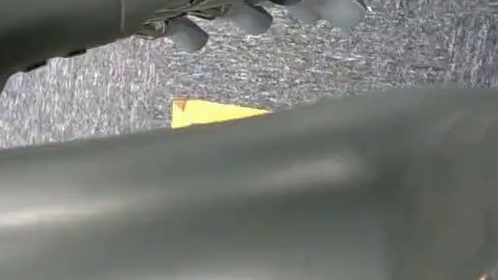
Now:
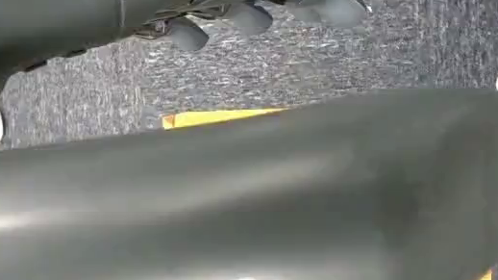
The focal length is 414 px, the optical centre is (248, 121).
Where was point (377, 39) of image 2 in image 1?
[406, 64]
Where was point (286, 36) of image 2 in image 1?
[313, 42]
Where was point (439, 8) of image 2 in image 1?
[476, 44]
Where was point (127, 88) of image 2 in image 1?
[142, 63]
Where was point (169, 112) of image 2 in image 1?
[181, 96]
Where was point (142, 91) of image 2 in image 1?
[157, 70]
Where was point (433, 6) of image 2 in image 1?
[469, 40]
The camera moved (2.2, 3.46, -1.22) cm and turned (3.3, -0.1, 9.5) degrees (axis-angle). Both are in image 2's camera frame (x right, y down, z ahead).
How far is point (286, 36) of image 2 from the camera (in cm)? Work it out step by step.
In image 1: (313, 42)
Lens distortion: small
With the camera's turn undone = (313, 42) rotated by (-3.3, 0.1, -9.5) degrees = (301, 57)
Shift in y = 57 − 36 = 21 px
Pixels from centre = 57 − 121 = -64 px
Depth = (focal length × move down − pixels from centre × move ahead) / shift = (414 × 3.46 − (-64) × (-1.22)) / 21 = (1432.44 − 78.08) / 21 = 1354.36 / 21 = 64.5 cm
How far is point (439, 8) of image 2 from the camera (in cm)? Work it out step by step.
In image 1: (476, 44)
Lens distortion: small
With the camera's turn undone = (476, 44) rotated by (-3.3, 0.1, -9.5) degrees = (461, 32)
Shift in y = 32 − 8 = 24 px
Pixels from centre = 32 − 121 = -89 px
Depth = (focal length × move down − pixels from centre × move ahead) / shift = (414 × 3.46 − (-89) × (-1.22)) / 24 = (1432.44 − 108.58) / 24 = 1323.86 / 24 = 55.2 cm
